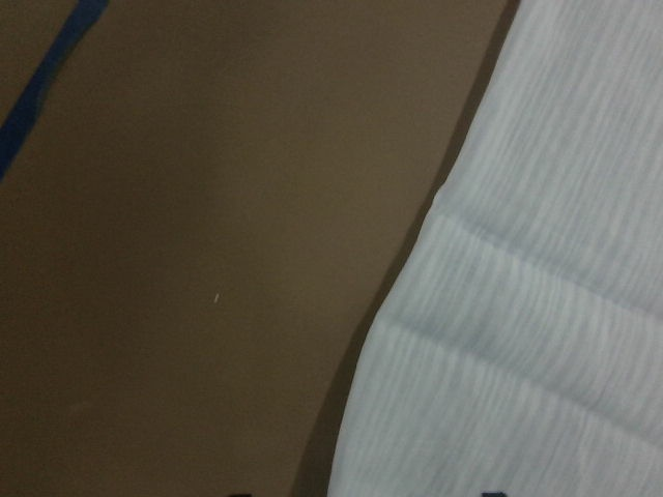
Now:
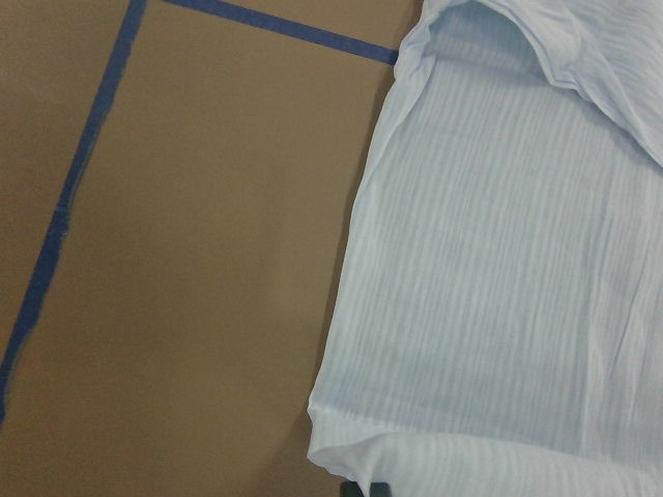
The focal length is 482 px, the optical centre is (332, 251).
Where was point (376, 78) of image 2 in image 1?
out of view
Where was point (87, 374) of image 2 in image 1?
[145, 100]
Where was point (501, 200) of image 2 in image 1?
out of view
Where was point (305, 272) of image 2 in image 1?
[449, 39]
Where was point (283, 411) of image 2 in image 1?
[389, 207]
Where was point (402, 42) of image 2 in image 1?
out of view
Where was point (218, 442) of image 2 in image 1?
[297, 225]
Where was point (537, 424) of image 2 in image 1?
out of view
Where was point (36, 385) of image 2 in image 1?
[78, 99]
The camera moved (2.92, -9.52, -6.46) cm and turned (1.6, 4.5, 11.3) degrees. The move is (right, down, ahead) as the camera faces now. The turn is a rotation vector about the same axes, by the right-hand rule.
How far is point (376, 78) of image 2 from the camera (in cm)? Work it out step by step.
In image 1: out of view, so can't triangulate
Depth: about 28.3 cm
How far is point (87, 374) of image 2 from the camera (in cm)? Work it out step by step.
In image 1: (145, 100)
Lens distortion: small
Without the rotation = (145, 100) rotated by (-1.6, -4.5, -11.3) degrees = (76, 154)
Parallax in y = 154 - 374 = -220 px
Pixels from centre = 154 - 251 = -97 px
Depth = (focal length * move down - pixels from centre * move ahead) / parallax = (482 * (-9.52) - (-97) * (-6.46)) / (-220) = (-4588.64 - 626.62) / (-220) = -5215.26 / (-220) = 23.7 cm
